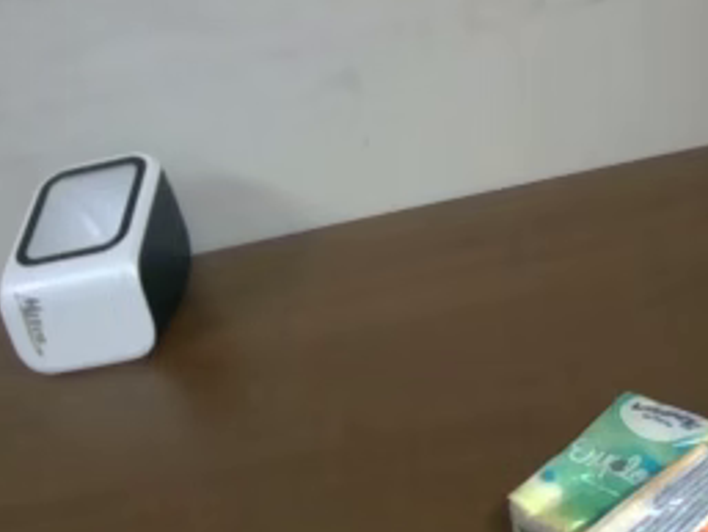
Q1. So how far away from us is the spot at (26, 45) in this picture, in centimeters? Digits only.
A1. 61.1

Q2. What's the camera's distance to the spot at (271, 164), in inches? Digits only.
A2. 24.9

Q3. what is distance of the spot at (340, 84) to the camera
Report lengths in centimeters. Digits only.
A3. 59.9

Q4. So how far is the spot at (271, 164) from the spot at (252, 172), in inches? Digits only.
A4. 0.6

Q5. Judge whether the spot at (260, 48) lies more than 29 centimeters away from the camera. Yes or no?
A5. yes

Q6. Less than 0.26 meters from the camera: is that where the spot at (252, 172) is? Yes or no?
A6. no

